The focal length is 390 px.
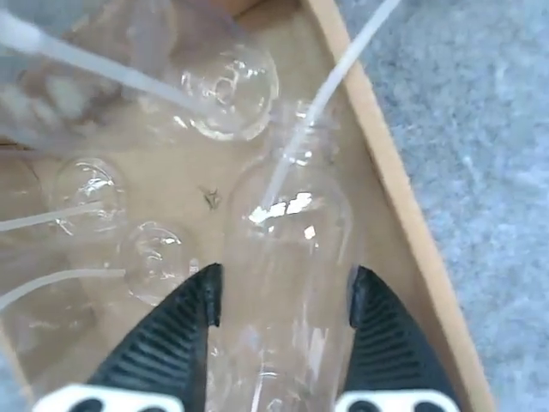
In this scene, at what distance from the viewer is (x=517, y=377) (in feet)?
0.441

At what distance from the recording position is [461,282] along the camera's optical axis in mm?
136

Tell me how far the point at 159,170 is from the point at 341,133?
0.076m

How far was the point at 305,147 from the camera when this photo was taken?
0.466 ft

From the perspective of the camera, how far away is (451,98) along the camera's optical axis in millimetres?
128

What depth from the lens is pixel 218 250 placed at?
0.516 feet

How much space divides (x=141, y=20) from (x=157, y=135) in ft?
0.152

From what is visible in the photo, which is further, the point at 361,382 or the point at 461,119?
the point at 461,119

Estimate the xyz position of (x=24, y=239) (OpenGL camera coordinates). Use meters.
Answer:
(-0.107, -0.014, -0.159)

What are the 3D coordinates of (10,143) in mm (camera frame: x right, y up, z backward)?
(-115, 26, -163)

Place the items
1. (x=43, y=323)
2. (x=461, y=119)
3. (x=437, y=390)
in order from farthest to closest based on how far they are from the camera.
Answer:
1. (x=43, y=323)
2. (x=461, y=119)
3. (x=437, y=390)

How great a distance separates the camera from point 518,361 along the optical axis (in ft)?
0.439

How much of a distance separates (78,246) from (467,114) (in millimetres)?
168

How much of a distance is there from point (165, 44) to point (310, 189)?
0.072 metres

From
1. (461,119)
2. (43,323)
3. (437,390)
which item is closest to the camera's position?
(437,390)

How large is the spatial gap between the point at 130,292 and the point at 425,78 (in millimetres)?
147

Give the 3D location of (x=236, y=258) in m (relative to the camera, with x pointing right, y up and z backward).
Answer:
(-0.018, -0.020, -0.145)

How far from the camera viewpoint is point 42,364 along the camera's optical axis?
5.79 inches

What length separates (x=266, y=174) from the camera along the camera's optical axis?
147 millimetres

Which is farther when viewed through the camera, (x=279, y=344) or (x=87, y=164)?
(x=87, y=164)

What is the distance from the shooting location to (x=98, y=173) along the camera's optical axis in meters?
0.167

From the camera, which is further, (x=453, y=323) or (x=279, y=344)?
(x=279, y=344)

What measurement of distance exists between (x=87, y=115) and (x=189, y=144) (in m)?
0.045
